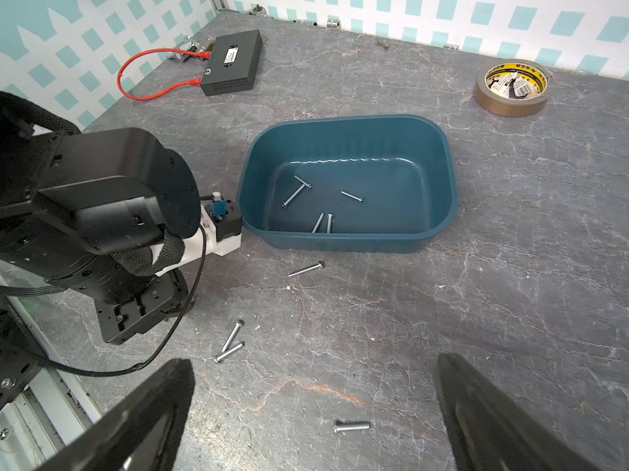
**Estimate the distance between the camera and the desktop near [554, 286].
[a] 0.129 meters
[b] 0.619 meters
[c] 1.357 meters
[d] 0.282 meters**
d

**Let me know the depth of the spot at pixel [123, 282].
[a] 0.156 meters
[b] 0.325 meters
[c] 0.225 meters
[d] 0.470 meters**
c

**dist the spot at pixel [132, 291] to the desktop near [554, 286]?
[a] 0.420 meters
[b] 0.721 meters
[c] 1.238 meters
[d] 0.244 meters**
a

**How much extra depth does the spot at pixel [296, 100] have over the spot at pixel [330, 182]?
[a] 0.206 meters
[b] 0.448 meters
[c] 0.095 meters**
c

**Roughly how far is the spot at pixel [494, 165] from the spot at pixel [330, 182] in the actual scene?
[a] 0.224 meters
[b] 0.045 meters
[c] 0.131 meters
[d] 0.077 meters**
a

**Depth order question: does the spot at pixel [96, 112] come after the spot at pixel [383, 306] going away from the camera?
[a] No
[b] Yes**
b

**From this vantage point, how far off is the spot at pixel [132, 291]?
[a] 0.126 meters
[b] 0.826 meters
[c] 0.236 meters
[d] 0.442 meters**
c

